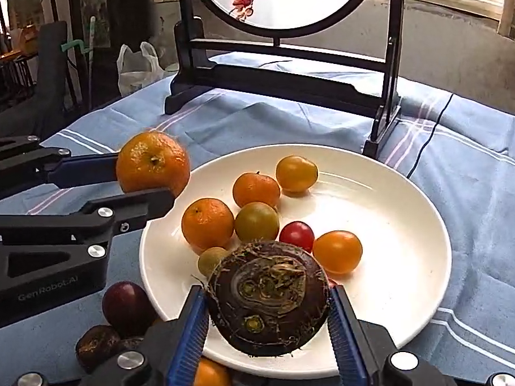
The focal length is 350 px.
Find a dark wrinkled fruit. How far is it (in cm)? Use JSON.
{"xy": [267, 292], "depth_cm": 11.2}
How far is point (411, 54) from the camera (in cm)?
98.1
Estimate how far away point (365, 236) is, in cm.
30.8
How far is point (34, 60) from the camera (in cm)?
248.0
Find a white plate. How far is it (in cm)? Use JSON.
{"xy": [397, 287], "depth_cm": 25.9}
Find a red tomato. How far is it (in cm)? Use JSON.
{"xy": [296, 233], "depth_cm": 28.0}
